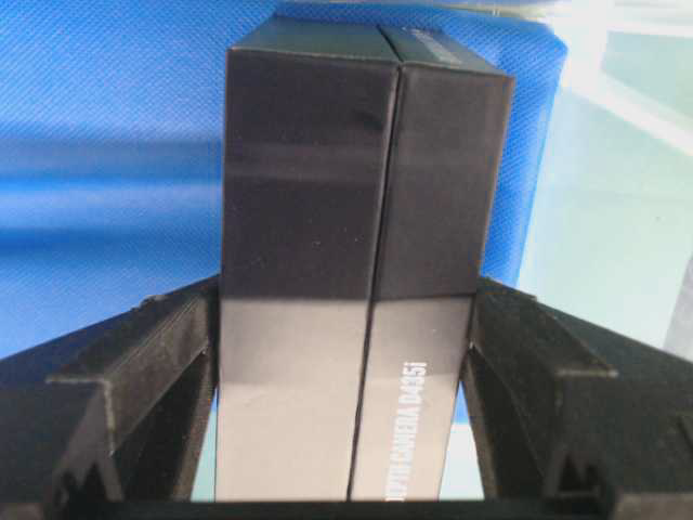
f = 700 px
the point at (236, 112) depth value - 12 cm
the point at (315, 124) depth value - 12 cm
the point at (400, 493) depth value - 16 cm
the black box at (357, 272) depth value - 13 cm
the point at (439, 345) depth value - 14 cm
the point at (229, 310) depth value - 13 cm
